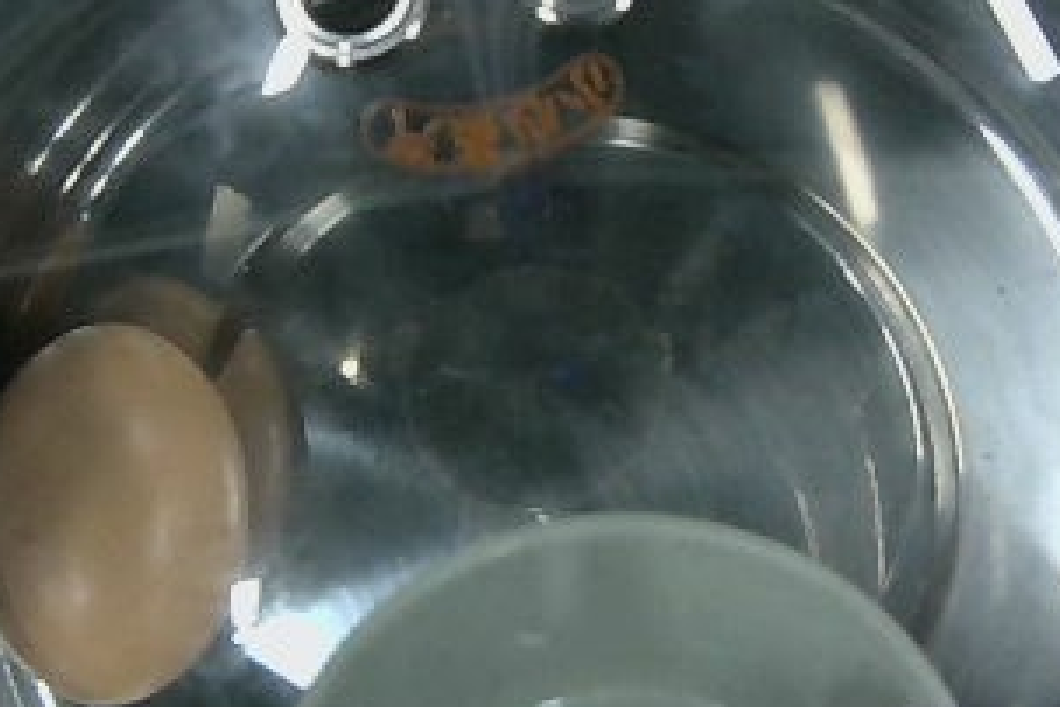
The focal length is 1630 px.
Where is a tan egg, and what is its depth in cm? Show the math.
Pixel: (110, 467)
Endpoints: (106, 327), (106, 701)
Span in the image = 701 − 327 = 374 px
Actual span ≈ 5.6 cm
Depth = focal length × actual span ÷ span in the image = 1630 × 5.6 ÷ 374 = 24.4 cm
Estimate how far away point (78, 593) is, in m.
0.241
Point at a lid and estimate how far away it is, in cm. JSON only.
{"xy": [568, 78], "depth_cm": 25.2}
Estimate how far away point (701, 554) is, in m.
0.158
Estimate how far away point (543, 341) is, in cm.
27.2
